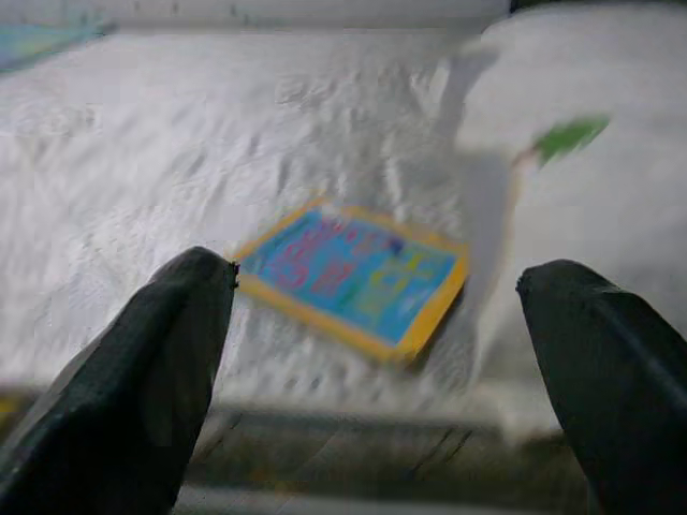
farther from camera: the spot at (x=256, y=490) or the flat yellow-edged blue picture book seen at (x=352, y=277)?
flat yellow-edged blue picture book seen at (x=352, y=277)
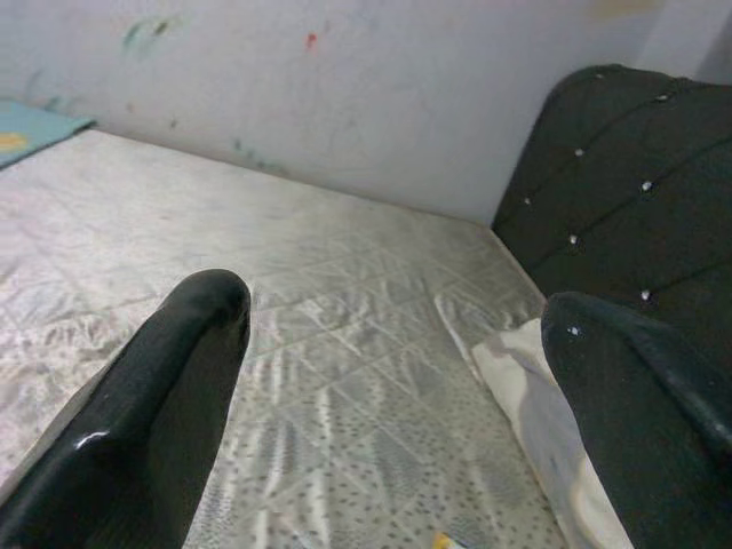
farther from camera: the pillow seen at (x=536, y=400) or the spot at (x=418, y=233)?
spot at (x=418, y=233)
